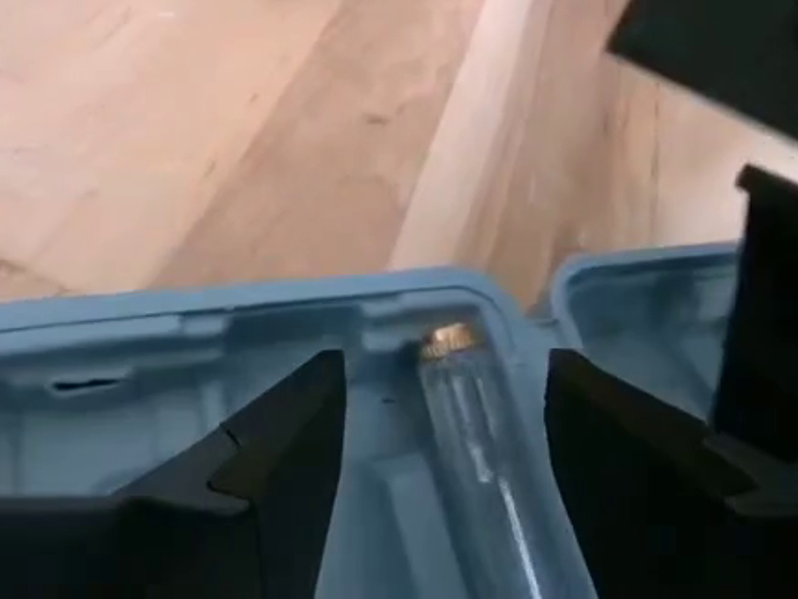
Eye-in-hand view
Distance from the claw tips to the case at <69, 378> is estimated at 7cm.
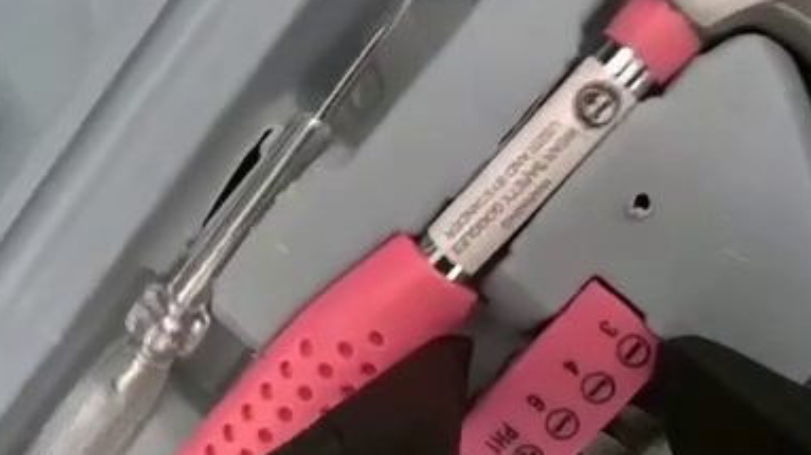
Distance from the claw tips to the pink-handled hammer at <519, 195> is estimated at 3cm.
